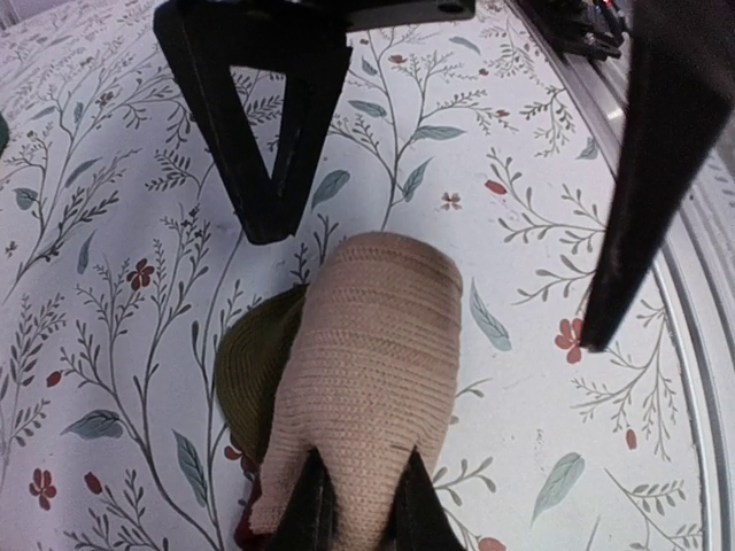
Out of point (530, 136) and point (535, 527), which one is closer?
point (535, 527)

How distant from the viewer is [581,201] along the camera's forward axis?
17.6 cm

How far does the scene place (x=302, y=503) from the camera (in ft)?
0.222

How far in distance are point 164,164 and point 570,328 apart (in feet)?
0.686

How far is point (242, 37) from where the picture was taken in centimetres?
9.3

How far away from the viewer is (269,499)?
90 mm

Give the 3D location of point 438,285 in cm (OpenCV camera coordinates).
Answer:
(1.9, 0.4, 9.8)

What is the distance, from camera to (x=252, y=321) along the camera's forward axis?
0.141 m

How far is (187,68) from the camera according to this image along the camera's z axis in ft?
0.285

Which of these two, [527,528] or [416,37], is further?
[416,37]

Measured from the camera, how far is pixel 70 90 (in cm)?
22.9

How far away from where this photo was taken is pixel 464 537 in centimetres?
10.8

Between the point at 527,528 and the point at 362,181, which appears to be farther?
the point at 362,181

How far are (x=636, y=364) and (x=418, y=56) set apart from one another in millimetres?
220

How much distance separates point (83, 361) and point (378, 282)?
13.3cm

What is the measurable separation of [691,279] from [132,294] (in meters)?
0.271

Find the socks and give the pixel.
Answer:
(368, 356)

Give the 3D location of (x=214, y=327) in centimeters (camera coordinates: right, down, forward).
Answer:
(-5.8, 2.2, 14.2)
